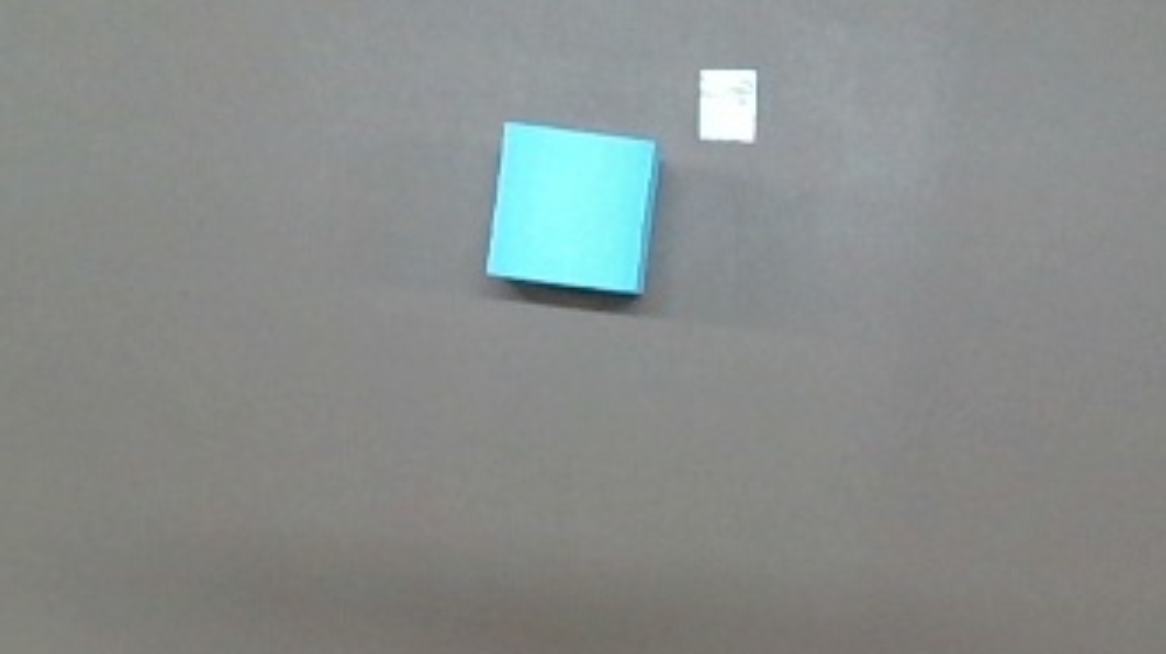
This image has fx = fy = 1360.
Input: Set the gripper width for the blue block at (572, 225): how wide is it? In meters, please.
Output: 0.063 m.
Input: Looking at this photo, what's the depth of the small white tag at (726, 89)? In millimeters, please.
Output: 580 mm.
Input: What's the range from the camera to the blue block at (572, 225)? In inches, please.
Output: 22.5 in.
